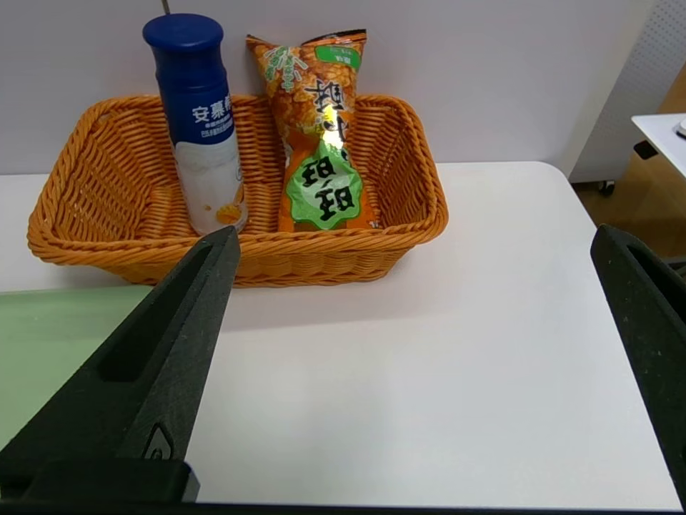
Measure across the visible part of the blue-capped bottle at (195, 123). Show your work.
Physical size ≈ 4.5 cm
Edges: (169, 130), (232, 115)
Apparent size = √((232 − 169)² + (130 − 115)²) = 65 px
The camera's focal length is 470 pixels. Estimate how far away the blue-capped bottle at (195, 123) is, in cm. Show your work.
Depth = focal length × physical size ÷ apparent size = 470 × 4.5 ÷ 65 = 32.5 cm
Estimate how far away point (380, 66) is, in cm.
43.2
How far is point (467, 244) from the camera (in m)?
0.45
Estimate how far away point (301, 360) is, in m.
0.36
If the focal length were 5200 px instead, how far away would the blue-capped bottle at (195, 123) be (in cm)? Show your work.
Depth = focal length × physical size ÷ apparent size = 5200 × 4.5 ÷ 65 = 360.0 cm
